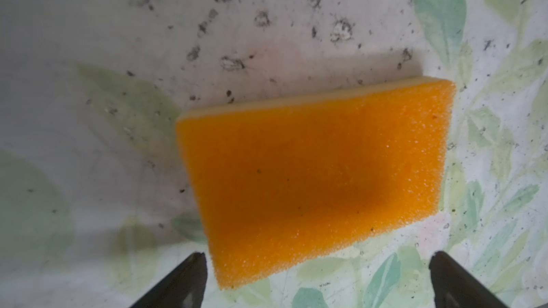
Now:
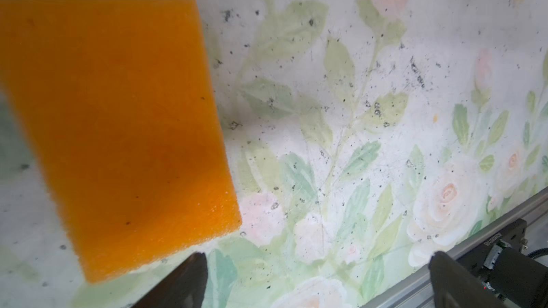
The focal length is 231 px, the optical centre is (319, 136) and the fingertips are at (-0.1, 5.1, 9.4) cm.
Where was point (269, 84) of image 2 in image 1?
[488, 114]
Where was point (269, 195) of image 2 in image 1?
[446, 215]
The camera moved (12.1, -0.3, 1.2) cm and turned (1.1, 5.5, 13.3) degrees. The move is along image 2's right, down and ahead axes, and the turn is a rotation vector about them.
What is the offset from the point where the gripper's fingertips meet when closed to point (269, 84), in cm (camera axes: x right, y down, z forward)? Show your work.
In image 1: (488, 114)
Lens distortion: small
With the camera's turn undone = (488, 114) rotated by (-1.1, -5.5, -13.3) degrees = (448, 86)
Shift in x = 448 − 269 = 179 px
Pixels from centre = 448 − 319 = 129 px
Depth = (focal length × move right − pixels from centre × move ahead) / shift = (231 × 12.1 − 129 × 1.2) / 179 = (2795.1 − 154.8) / 179 = 2640.3 / 179 = 14.8 cm
Right of the camera ≈ -3.2 cm
Down from the camera ≈ -3.0 cm
From the fingertips = (right, down, depth) − fingertips = (-3.2, -3.0, 14.8) − (-0.1, 5.1, 9.4) = (-3.1, -8.1, 5.4) cm
Between the fingers? no
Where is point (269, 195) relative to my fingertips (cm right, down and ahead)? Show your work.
In image 1: (446, 215)
Lens distortion: small
With the camera's turn undone = (446, 215) rotated by (-1.1, -5.5, -13.3) degrees = (434, 188)
Shift in x = 434 − 269 = 165 px
Pixels from centre = 434 − 319 = 115 px
Depth = (focal length × move right − pixels from centre × move ahead) / shift = (231 × 12.1 − 115 × 1.2) / 165 = (2795.1 − 138) / 165 = 2657.1 / 165 = 16.1 cm
Right of the camera ≈ -3.5 cm
Down from the camera ≈ 3.9 cm
From the fingertips = (right, down, depth) − fingertips = (-3.5, 3.9, 16.1) − (-0.1, 5.1, 9.4) = (-3.4, -1.2, 6.7) cm
Between the fingers? no
